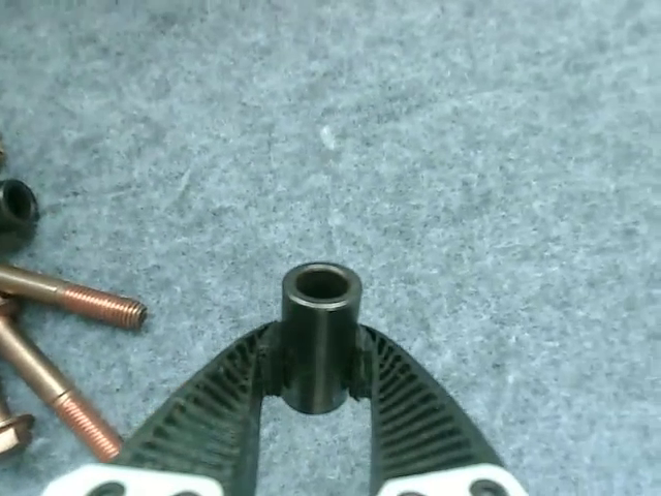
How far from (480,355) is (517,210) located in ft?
0.170

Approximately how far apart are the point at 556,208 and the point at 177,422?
13.6cm

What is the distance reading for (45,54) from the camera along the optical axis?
183mm

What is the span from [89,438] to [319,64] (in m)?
0.154

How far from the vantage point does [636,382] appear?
152mm

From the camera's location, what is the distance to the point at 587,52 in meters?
0.167

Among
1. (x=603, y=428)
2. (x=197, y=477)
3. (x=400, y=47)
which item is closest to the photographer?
(x=197, y=477)

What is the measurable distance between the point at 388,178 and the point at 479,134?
3.6 centimetres

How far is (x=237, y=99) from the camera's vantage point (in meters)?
0.174

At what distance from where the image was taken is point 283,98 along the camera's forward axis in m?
0.173

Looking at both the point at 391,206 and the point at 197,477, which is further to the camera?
the point at 391,206

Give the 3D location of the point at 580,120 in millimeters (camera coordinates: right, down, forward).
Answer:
(84, -45, 164)

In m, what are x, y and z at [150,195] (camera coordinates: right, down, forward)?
(-0.071, -0.019, 0.172)

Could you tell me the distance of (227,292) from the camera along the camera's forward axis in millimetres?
166

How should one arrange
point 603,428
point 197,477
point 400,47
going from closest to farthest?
1. point 197,477
2. point 603,428
3. point 400,47

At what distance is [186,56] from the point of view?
17.8 centimetres

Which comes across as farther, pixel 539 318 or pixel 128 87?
pixel 128 87

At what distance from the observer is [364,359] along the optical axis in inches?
4.37

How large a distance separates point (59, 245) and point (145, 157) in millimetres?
45

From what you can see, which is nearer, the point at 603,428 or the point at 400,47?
the point at 603,428

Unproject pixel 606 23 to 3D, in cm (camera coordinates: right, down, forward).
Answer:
(9.5, -8.1, 16.8)

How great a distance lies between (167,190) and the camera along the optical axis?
17.2cm

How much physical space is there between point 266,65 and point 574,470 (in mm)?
176
